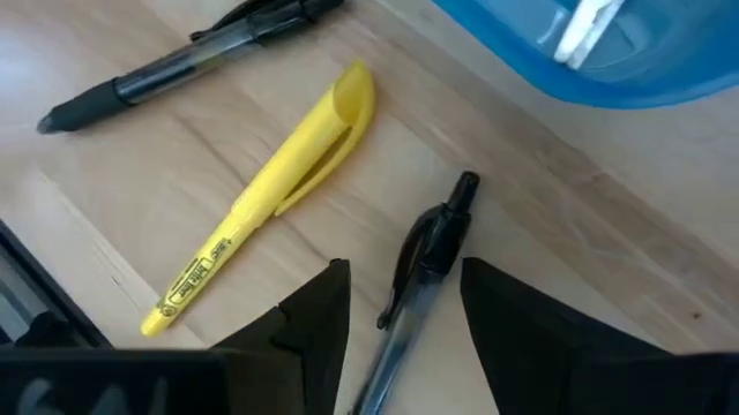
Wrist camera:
planar end effector move to the black pen located at <434, 238> ... 0.008 metres right, 0.009 metres up
